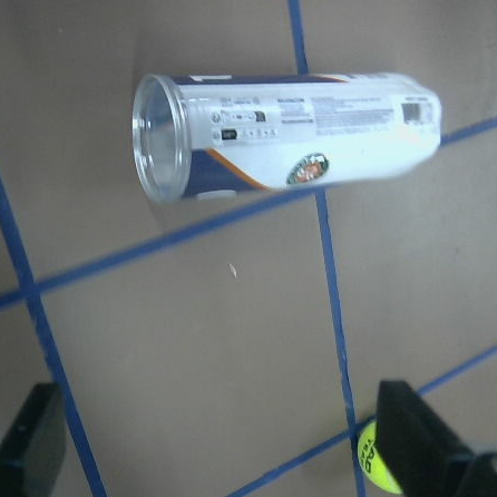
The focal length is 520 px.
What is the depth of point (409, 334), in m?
0.505
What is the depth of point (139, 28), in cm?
34.1
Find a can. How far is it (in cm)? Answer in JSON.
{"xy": [213, 135], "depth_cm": 30.0}
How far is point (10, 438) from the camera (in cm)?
11.3
